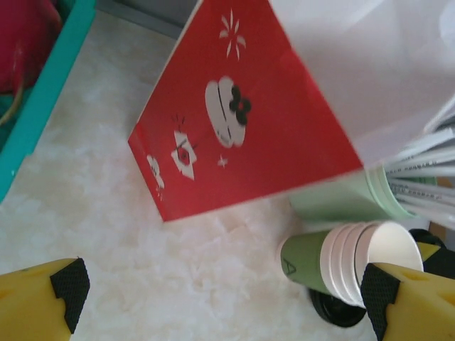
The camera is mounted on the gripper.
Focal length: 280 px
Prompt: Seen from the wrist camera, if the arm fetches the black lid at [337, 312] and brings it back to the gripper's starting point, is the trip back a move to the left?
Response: yes

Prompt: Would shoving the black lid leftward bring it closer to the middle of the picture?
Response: yes

